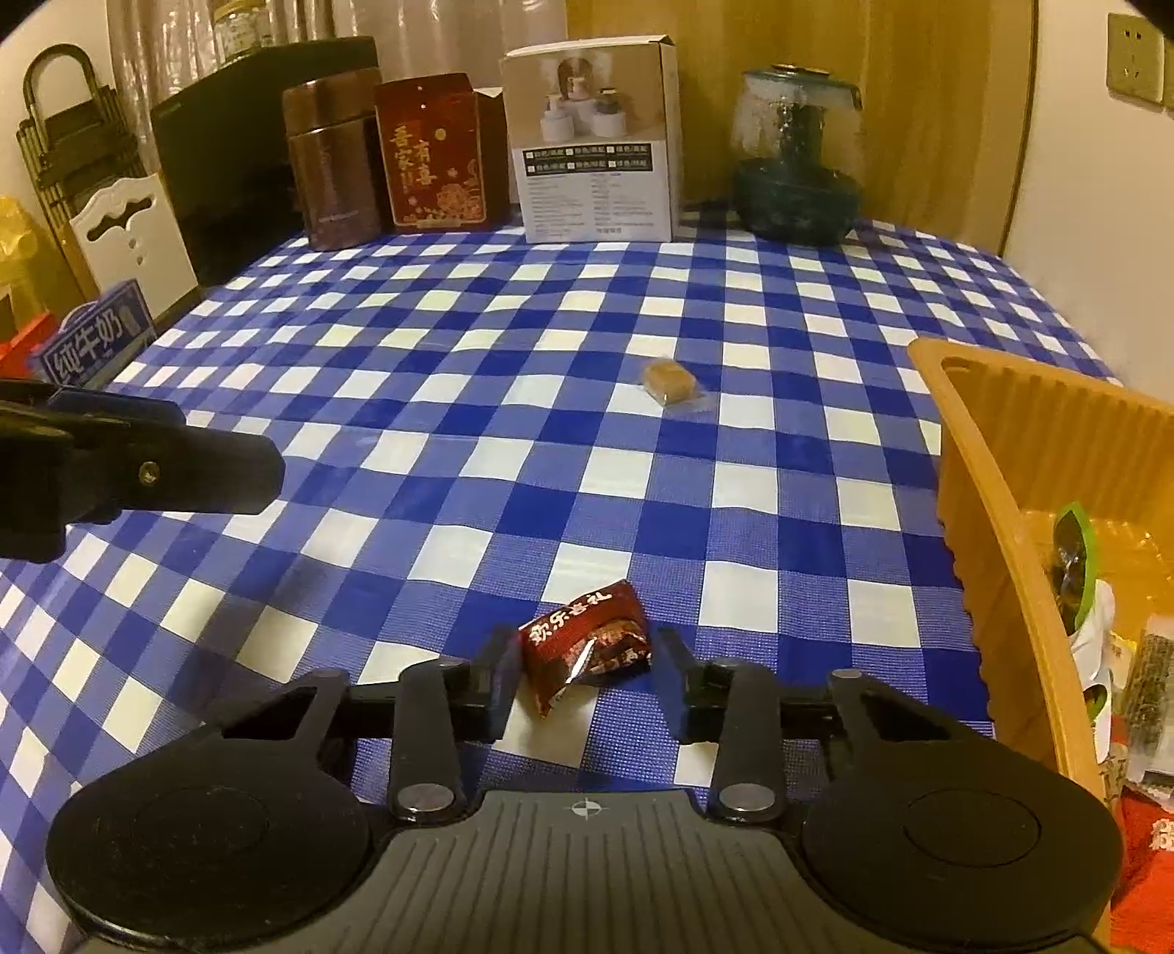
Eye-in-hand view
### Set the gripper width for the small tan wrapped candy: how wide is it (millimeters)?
Approximately 29 mm.

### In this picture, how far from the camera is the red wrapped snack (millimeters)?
Approximately 141 mm.

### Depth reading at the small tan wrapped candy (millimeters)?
Approximately 265 mm.

